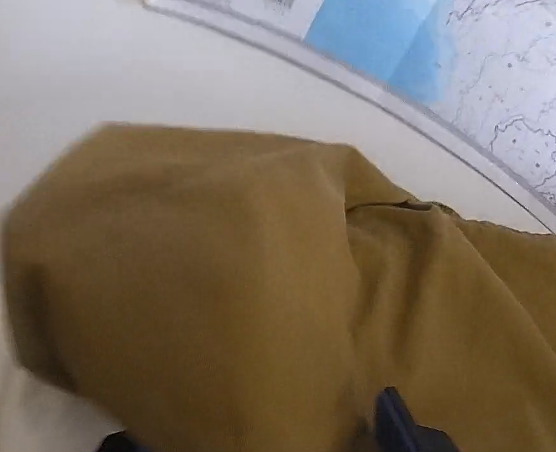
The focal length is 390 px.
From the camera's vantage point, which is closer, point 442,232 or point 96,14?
point 442,232

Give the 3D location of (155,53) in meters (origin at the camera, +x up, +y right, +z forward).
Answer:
(0.168, -0.113, 0.337)

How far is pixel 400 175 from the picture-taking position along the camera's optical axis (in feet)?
1.045

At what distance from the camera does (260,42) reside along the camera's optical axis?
12.01 inches

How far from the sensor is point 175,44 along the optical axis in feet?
1.074

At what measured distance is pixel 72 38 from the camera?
353mm

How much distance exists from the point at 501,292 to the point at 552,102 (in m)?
0.189

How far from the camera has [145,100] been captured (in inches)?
14.10

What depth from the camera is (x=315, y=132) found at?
0.325 metres

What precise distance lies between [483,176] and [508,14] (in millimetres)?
139

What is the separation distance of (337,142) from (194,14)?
0.559 feet

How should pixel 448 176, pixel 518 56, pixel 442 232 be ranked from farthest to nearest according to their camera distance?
pixel 448 176 > pixel 518 56 > pixel 442 232

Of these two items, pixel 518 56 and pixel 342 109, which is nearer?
pixel 518 56

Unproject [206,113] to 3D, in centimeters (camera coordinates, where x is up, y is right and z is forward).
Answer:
(10.4, -6.3, 34.5)

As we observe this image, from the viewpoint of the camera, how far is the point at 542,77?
9.47 inches

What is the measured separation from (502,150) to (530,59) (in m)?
0.083

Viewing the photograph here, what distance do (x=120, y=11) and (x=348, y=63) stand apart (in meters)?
0.227

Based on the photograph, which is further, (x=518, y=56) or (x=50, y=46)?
(x=50, y=46)

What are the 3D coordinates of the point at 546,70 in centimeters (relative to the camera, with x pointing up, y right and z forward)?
(13.2, 20.3, 23.6)

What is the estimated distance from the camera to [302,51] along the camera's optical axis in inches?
11.72

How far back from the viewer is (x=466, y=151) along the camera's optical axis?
0.964ft

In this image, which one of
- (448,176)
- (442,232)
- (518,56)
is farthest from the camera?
(448,176)

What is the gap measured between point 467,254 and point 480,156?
0.489ft
